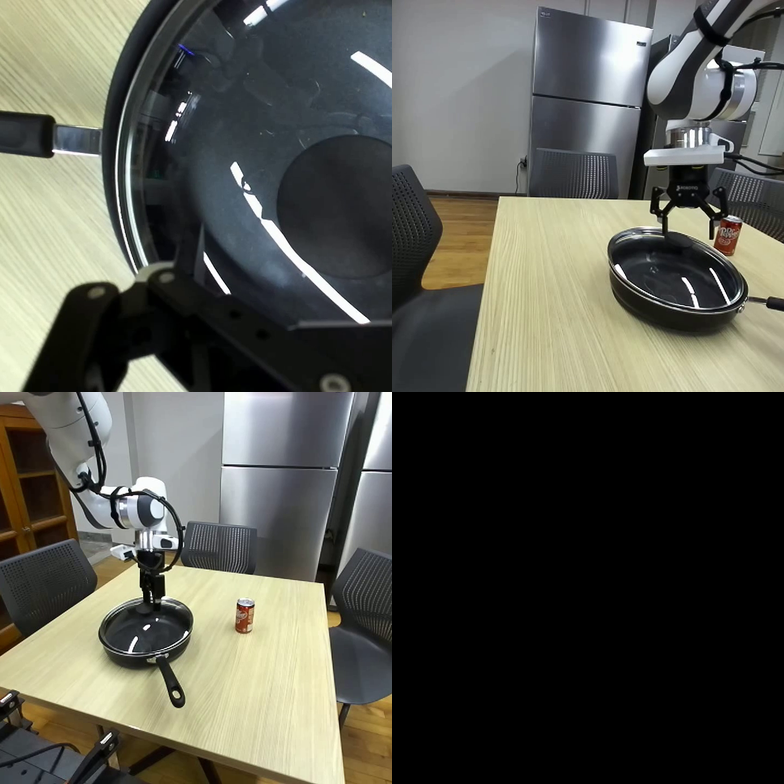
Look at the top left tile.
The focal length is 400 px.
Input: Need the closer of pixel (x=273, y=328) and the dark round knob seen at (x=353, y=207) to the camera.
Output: Pixel (x=273, y=328)
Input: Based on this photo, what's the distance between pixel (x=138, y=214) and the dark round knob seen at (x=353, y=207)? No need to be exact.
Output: ~142 millimeters
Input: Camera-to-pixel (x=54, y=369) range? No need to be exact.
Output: ~87 millimeters
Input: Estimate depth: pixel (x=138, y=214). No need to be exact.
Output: ~257 millimeters
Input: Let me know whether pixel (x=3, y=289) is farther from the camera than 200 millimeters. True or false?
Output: True
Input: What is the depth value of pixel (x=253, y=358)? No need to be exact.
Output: ~79 millimeters
